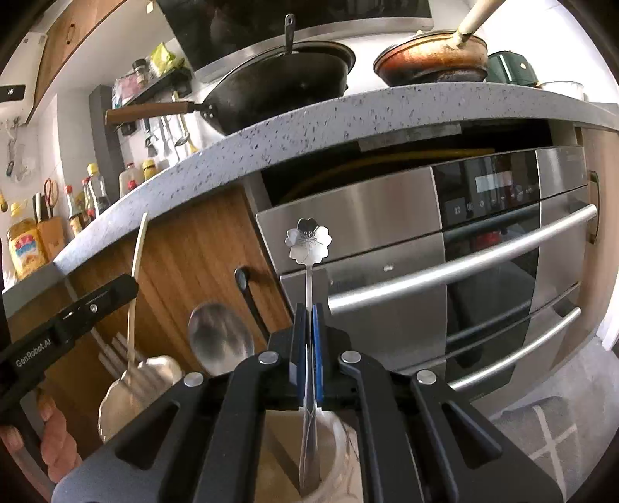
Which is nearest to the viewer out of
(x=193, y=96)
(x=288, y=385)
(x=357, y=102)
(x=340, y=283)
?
(x=288, y=385)

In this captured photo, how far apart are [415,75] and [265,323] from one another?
1.806ft

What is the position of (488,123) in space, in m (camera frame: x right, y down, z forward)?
(0.306, -0.221, 0.268)

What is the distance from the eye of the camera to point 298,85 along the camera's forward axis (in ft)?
1.179

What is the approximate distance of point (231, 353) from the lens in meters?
0.132

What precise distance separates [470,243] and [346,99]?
21.8cm

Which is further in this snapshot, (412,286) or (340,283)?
(340,283)

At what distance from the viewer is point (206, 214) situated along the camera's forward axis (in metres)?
0.251

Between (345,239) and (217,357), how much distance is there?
0.575 feet

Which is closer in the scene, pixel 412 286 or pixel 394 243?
pixel 412 286

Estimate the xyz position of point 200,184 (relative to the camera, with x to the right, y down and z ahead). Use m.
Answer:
(-0.105, -0.068, 0.211)

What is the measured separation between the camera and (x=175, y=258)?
0.273m

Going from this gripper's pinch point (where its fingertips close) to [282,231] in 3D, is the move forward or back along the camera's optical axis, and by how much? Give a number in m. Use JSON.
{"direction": "forward", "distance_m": 0.124}

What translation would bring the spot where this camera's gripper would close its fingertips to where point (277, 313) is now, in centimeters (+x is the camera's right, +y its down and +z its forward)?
(-3.8, 3.8, 16.1)

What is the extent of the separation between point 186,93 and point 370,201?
854 mm

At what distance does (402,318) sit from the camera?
0.935ft

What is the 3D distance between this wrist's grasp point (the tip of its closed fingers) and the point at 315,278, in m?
0.142

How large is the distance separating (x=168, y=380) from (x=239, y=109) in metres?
0.436

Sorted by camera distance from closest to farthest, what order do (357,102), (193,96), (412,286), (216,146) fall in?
(357,102) < (216,146) < (412,286) < (193,96)

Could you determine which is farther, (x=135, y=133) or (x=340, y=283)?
(x=135, y=133)

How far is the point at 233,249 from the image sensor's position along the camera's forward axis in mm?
264

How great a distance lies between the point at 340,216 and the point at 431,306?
0.563 ft

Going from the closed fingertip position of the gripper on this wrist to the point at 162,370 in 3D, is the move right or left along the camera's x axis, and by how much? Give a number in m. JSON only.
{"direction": "left", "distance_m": 0.101}

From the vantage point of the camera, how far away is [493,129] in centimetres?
27.3

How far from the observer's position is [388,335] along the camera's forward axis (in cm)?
29.6

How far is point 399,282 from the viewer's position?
225 mm

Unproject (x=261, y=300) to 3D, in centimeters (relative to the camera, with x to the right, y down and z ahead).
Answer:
(-5.6, 5.7, 28.3)
